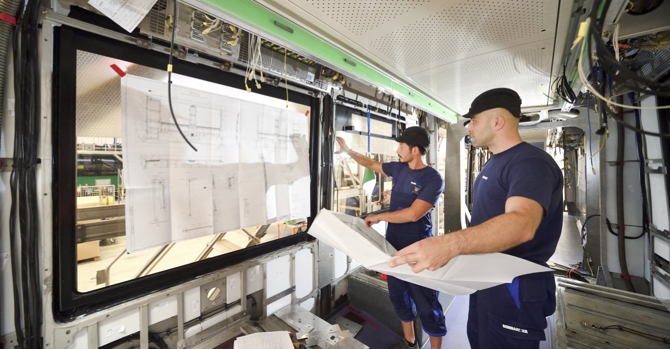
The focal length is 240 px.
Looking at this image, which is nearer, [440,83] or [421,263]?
[421,263]

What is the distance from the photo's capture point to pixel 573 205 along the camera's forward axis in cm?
782

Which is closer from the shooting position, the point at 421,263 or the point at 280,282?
the point at 421,263

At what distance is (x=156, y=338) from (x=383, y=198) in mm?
2752

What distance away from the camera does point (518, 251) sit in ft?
4.02

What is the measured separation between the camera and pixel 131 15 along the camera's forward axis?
104 centimetres

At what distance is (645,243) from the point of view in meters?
2.18

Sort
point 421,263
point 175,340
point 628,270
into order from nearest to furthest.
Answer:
point 421,263 < point 175,340 < point 628,270

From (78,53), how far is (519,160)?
211 cm

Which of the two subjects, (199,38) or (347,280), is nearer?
(199,38)

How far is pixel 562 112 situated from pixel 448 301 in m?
2.31

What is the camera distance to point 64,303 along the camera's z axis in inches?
42.3

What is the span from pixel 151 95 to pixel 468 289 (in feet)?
5.93

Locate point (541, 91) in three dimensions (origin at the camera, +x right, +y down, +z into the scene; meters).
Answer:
(1.93, -0.78, 2.23)

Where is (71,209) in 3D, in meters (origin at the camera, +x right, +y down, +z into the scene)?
(-1.20, 0.16, 1.09)

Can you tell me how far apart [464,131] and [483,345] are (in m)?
2.85

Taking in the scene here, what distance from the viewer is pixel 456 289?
1.06 metres

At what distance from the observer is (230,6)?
41.7 inches

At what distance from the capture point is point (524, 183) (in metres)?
1.01

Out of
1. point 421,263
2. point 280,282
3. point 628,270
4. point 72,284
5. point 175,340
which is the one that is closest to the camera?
point 421,263

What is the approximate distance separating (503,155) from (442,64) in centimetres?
80

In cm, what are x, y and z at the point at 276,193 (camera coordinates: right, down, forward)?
(-44, 15, 182)

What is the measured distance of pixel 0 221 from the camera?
94 centimetres
